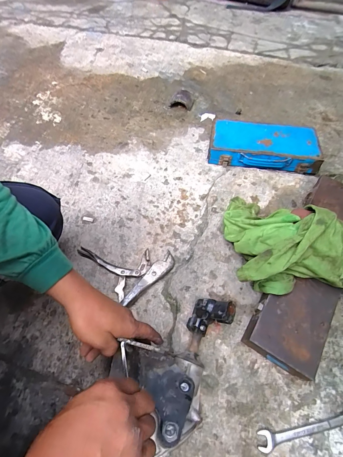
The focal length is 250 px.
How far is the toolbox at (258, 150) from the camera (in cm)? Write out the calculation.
Edges: (210, 141), (321, 152)
True size ≈ 33.7 cm
Apparent size = √((321 - 210)² + (152 - 141)²) = 112 px
Depth = focal length × true size / apparent size = 250 × 33.7 / 112 = 75.2 cm
